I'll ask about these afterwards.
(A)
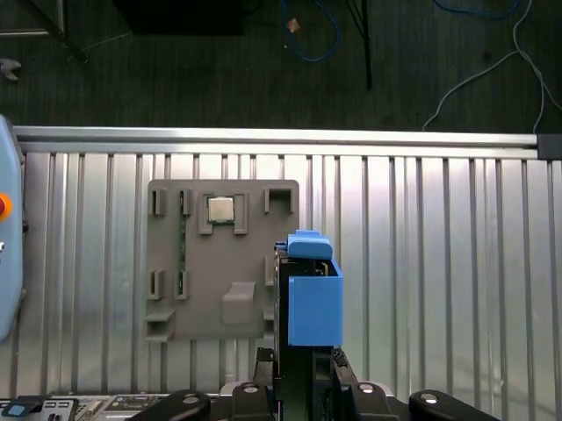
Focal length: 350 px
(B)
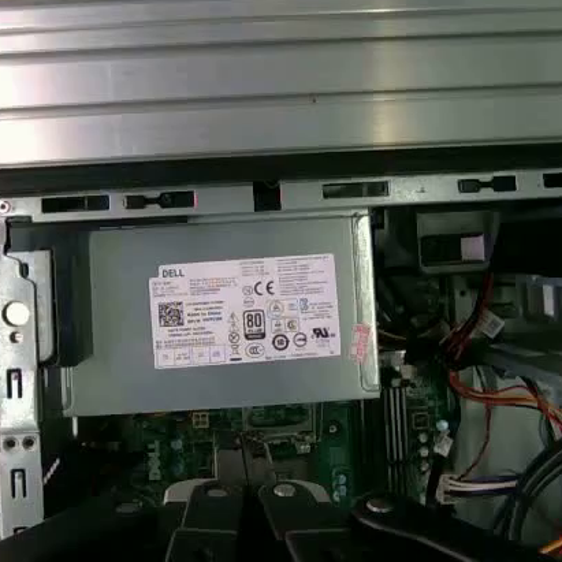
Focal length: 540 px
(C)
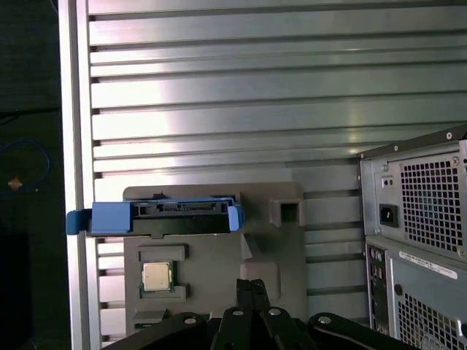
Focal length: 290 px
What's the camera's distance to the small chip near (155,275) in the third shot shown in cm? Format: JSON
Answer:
{"value_cm": 32.9}
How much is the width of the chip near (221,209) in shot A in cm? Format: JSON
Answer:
{"value_cm": 3.3}
